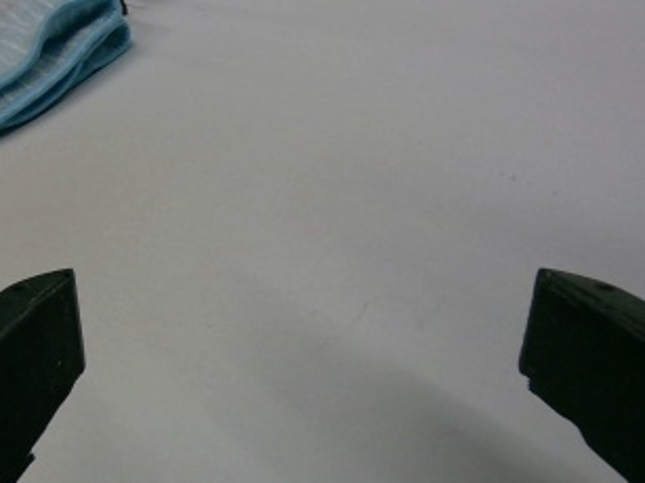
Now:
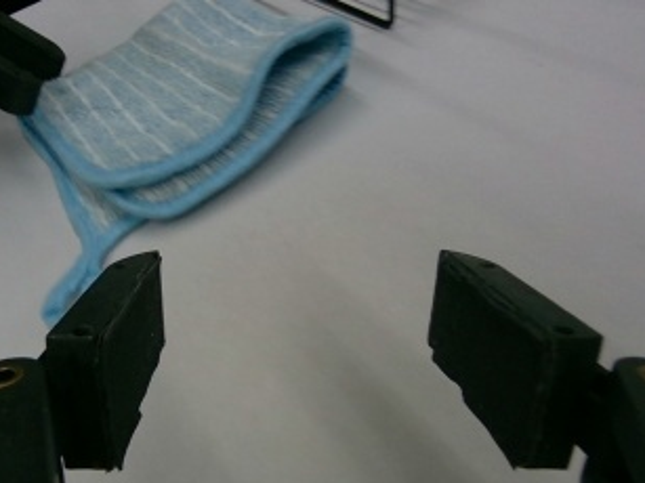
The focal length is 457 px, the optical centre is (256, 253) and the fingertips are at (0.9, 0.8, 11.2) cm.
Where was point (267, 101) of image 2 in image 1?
[56, 51]
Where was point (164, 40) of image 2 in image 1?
[1, 27]
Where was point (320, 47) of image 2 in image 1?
[100, 13]
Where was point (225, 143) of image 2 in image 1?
[18, 77]
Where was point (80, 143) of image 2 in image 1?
out of view
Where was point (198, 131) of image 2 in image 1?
[1, 71]
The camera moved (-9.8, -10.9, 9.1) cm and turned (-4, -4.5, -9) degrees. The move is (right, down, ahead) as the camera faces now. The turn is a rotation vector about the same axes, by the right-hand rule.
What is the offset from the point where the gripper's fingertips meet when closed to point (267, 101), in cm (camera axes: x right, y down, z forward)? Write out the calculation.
In image 1: (56, 51)
Lens distortion: small
Without the rotation = (56, 51) rotated by (4, 4.5, 9) degrees = (127, -9)
Shift in x = 127 - 267 = -140 px
Pixels from centre = 127 - 256 = -129 px
Depth = (focal length * move right - pixels from centre * move ahead) / shift = (457 * (-9.8) - (-129) * 9.1) / (-140) = (-4478.6 - (-1173.9)) / (-140) = -3304.7 / (-140) = 23.6 cm
Right of the camera = (x - centre x) * depth / focal length = (267 - 256) * 23.6 / 457 = 0.6 cm
Down from the camera = (y - centre y) * depth / focal length = (101 - 253) * 23.6 / 457 = -7.8 cm
Offset = (right, down, depth) - fingertips = (0.6, -7.8, 23.6) - (0.9, 0.8, 11.2) = (-0.3, -8.6, 12.4) cm
Between the fingers? no
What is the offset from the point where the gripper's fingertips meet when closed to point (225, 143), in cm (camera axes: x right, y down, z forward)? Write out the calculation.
In image 1: (18, 77)
Lens distortion: small
Without the rotation = (18, 77) rotated by (4, 4.5, 9) degrees = (87, 14)
Shift in x = 87 - 225 = -138 px
Pixels from centre = 87 - 256 = -169 px
Depth = (focal length * move right - pixels from centre * move ahead) / shift = (457 * (-9.8) - (-169) * 9.1) / (-138) = (-4478.6 - (-1537.9)) / (-138) = -2940.7 / (-138) = 21.3 cm
Right of the camera = (x - centre x) * depth / focal length = (225 - 256) * 21.3 / 457 = -1.4 cm
Down from the camera = (y - centre y) * depth / focal length = (143 - 253) * 21.3 / 457 = -5.1 cm
Offset = (right, down, depth) - fingertips = (-1.4, -5.1, 21.3) - (0.9, 0.8, 11.2) = (-2.3, -5.9, 10.1) cm
Between the fingers? no
